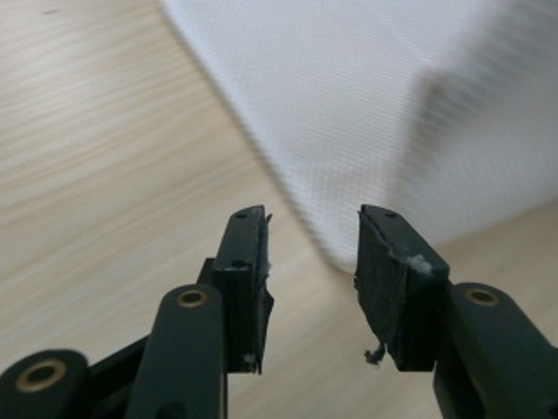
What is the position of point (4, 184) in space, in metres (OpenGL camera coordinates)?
(-0.135, 0.012, -0.186)

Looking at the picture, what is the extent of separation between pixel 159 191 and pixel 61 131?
0.07m

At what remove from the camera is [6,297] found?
160 mm

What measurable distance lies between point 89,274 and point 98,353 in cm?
3.5

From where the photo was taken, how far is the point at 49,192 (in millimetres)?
187

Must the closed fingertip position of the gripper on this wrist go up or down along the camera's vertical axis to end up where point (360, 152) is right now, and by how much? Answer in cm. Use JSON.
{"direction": "up", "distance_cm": 4.0}

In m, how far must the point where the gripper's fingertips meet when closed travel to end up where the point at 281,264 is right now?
0.07

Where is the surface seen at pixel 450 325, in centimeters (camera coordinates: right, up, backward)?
(2.9, -1.9, -6.2)

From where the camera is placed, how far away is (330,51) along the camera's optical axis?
0.850ft

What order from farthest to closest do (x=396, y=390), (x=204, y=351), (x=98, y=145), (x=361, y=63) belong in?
(x=361, y=63), (x=98, y=145), (x=396, y=390), (x=204, y=351)

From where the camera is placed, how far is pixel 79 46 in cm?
24.1

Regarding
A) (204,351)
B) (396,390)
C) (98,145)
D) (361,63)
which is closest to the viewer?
(204,351)

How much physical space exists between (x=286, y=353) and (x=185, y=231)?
7.5 cm

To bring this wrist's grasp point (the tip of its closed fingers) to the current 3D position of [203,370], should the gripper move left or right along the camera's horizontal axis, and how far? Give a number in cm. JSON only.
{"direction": "left", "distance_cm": 2.1}

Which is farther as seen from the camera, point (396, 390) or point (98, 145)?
point (98, 145)

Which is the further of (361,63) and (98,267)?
(361,63)

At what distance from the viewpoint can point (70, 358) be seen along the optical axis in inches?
2.18

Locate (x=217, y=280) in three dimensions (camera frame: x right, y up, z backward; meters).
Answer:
(-0.012, -0.013, -0.072)

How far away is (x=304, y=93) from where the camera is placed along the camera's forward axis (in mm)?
235

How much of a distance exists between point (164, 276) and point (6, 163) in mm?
104

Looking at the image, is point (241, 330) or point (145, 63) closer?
point (241, 330)

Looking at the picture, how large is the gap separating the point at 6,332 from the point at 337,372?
136mm

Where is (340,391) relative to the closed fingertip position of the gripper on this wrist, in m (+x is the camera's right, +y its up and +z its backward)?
(0.015, -0.067, -0.041)

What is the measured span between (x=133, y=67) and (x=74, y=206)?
0.332 ft

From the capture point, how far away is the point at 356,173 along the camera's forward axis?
0.682 ft

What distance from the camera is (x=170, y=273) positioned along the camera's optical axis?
17.5cm

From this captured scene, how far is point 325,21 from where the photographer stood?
276 millimetres
